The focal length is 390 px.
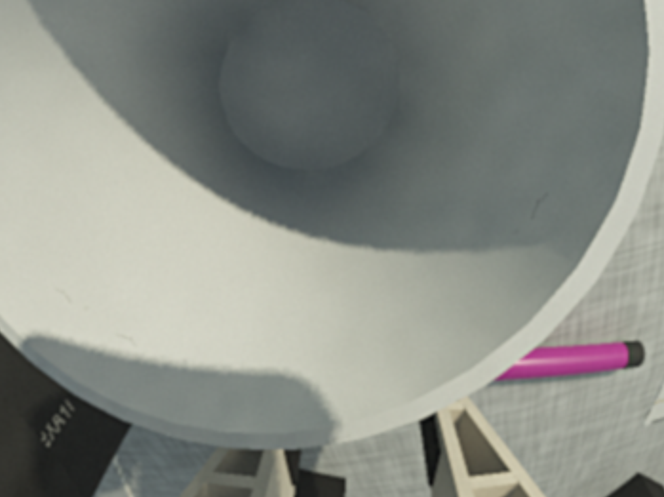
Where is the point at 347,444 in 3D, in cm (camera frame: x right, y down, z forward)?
(0.6, 9.5, 17.0)

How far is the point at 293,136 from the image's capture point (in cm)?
11.5

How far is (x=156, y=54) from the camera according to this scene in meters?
0.077

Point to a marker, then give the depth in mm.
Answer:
(575, 360), 131 mm

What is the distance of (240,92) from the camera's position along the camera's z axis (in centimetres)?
11.1

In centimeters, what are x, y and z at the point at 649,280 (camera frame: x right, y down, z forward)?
(13.9, 1.3, 12.8)

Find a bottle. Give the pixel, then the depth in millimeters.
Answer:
(6, 446), 48 millimeters

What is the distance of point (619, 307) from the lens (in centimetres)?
13.4

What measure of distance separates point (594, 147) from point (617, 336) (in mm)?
159

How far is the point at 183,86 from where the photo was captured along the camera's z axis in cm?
9.2

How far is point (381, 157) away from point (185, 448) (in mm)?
182

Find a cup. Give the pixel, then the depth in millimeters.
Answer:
(242, 124), 115 millimeters

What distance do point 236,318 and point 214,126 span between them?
2.76 inches

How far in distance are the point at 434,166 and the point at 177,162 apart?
0.058 metres

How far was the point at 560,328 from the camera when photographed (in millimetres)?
139

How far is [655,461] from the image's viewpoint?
0.582ft

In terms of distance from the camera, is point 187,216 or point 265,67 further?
point 265,67

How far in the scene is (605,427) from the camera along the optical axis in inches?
6.37
